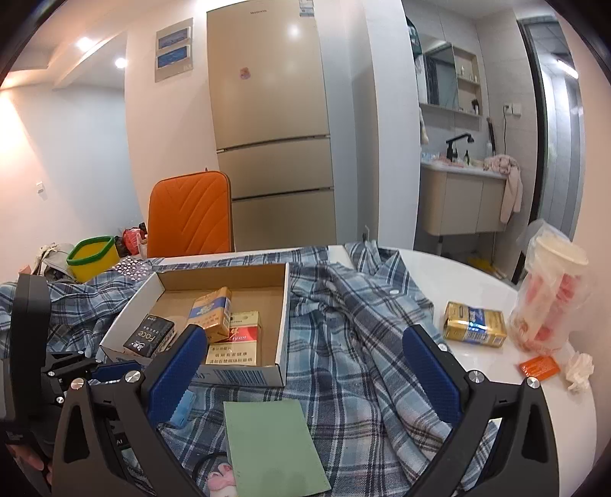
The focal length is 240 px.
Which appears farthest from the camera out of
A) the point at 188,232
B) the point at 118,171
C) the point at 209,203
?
the point at 118,171

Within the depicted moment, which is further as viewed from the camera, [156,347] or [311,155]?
[311,155]

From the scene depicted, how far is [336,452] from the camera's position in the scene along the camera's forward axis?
14.5 centimetres

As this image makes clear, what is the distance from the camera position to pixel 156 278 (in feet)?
1.160

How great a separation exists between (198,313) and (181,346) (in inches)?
7.93

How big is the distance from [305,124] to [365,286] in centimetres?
88.1

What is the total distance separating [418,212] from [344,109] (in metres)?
0.842

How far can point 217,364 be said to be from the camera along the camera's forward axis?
0.191 m

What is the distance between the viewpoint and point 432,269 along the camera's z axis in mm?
380

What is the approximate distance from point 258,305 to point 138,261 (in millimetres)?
352

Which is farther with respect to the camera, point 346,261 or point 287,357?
point 346,261

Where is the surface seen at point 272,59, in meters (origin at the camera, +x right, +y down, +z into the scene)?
(-0.145, -0.885, 0.759)

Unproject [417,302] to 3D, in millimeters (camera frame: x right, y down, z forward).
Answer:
(145, 58, 274)

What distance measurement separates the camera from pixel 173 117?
124.2 cm

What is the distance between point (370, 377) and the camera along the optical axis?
209mm

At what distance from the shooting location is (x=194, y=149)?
1371mm

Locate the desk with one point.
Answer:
(497,306)

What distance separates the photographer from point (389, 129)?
99.4cm
